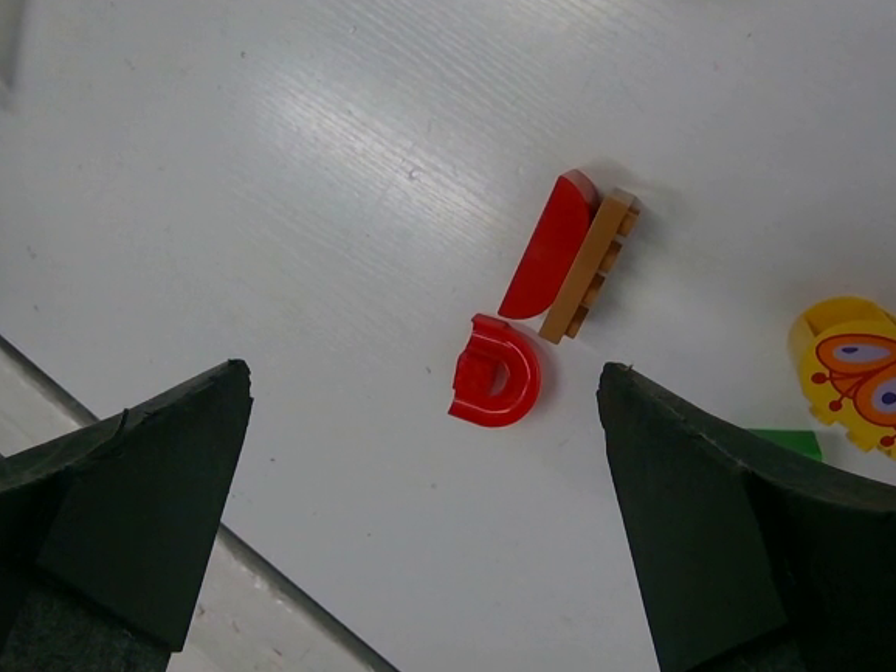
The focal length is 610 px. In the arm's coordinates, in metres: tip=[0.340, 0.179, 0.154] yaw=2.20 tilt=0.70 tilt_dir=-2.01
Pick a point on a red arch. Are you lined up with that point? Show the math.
Red arch: at (496, 373)
Where the gripper would land if lowered straight down: (534, 276)
Gap right in the picture ≈ -0.021 m
Gap up in the picture ≈ -0.055 m
Picture right, in the arm's axes = (cos(yaw), sin(yaw)) = (cos(2.20), sin(2.20)) = (-0.589, 0.808)
Picture up, in the arm's axes = (-sin(yaw), cos(yaw)) = (-0.808, -0.589)
Move = gap right * picture right + gap up * picture up = -0.021 * (-0.589, 0.808) + (-0.055) * (-0.808, -0.589) = (0.057, 0.015) m
Target = tip + move = (0.340, 0.179) + (0.057, 0.015) = (0.397, 0.194) m
Length of the move = sqrt(0.057^2 + 0.015^2) = 0.059 m
Lined up (within 0.02 m)? 0.059 >= 0.02, so no
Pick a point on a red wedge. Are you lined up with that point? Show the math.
Red wedge: at (552, 244)
Where the gripper would land if lowered straight down: (534, 276)
Gap right in the picture ≈ 0.007 m
Gap up in the picture ≈ 0.013 m
Picture right, in the arm's axes = (cos(yaw), sin(yaw)) = (cos(2.20), sin(2.20)) = (-0.589, 0.808)
Picture up, in the arm's axes = (-sin(yaw), cos(yaw)) = (-0.808, -0.589)
Move = gap right * picture right + gap up * picture up = 0.007 * (-0.589, 0.808) + 0.013 * (-0.808, -0.589) = (-0.015, -0.002) m
Target = tip + move = (0.340, 0.179) + (-0.015, -0.002) = (0.325, 0.177) m
Length of the move = sqrt((-0.015)^2 + (-0.002)^2) = 0.015 m
Lined up (within 0.02 m)? 0.015 < 0.02, so yes
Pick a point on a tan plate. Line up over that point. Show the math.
Tan plate: at (592, 266)
Where the gripper would land if lowered straight down: (534, 276)
Gap right in the picture ≈ 0.023 m
Gap up in the picture ≈ 0.006 m
Picture right, in the arm's axes = (cos(yaw), sin(yaw)) = (cos(2.20), sin(2.20)) = (-0.589, 0.808)
Picture up, in the arm's axes = (-sin(yaw), cos(yaw)) = (-0.808, -0.589)
Move = gap right * picture right + gap up * picture up = 0.023 * (-0.589, 0.808) + 0.006 * (-0.808, -0.589) = (-0.018, 0.015) m
Target = tip + move = (0.340, 0.179) + (-0.018, 0.015) = (0.322, 0.194) m
Length of the move = sqrt((-0.018)^2 + 0.015^2) = 0.023 m
Lined up before moving (within 0.02 m)? 0.023 >= 0.02, so no
